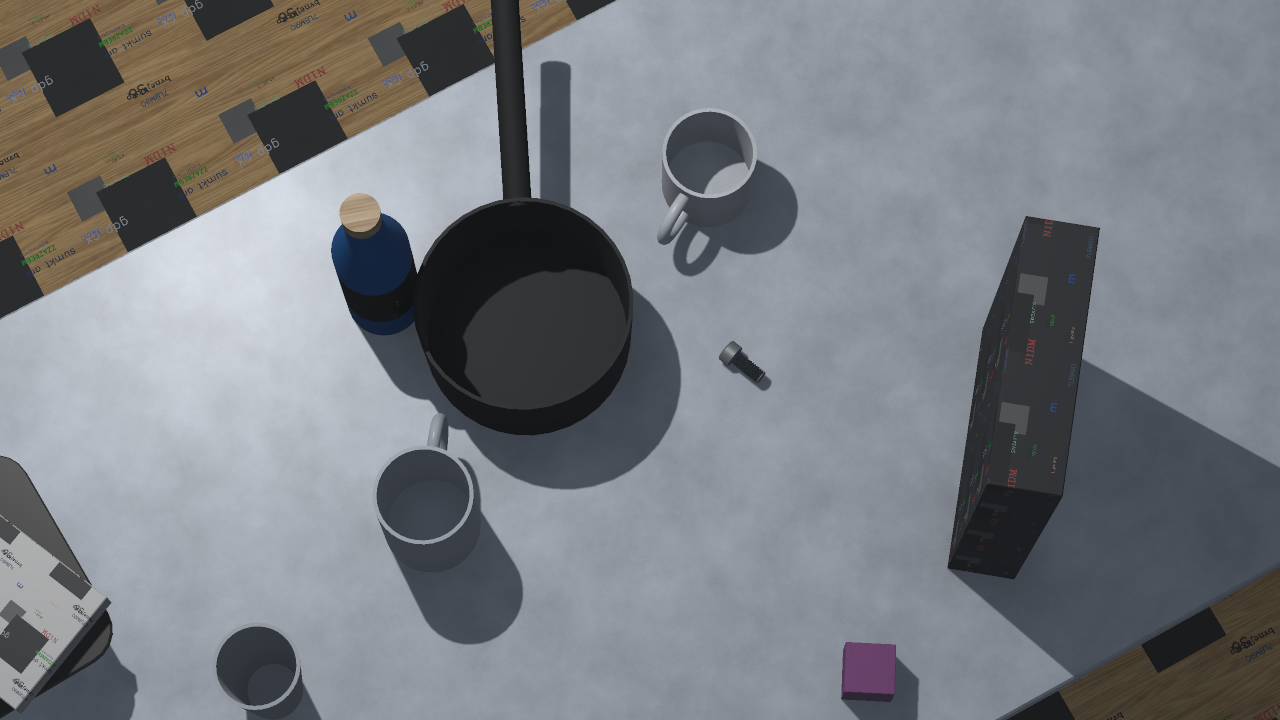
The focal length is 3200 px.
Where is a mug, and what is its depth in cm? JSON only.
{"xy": [706, 170], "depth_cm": 258.7}
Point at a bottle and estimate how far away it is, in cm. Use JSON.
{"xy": [374, 266], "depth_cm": 240.2}
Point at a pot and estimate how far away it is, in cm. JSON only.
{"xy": [523, 289], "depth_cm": 256.1}
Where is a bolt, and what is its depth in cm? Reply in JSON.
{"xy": [741, 361], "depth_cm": 253.6}
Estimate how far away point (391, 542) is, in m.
2.450
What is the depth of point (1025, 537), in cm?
235.5
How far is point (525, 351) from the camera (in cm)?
254.8
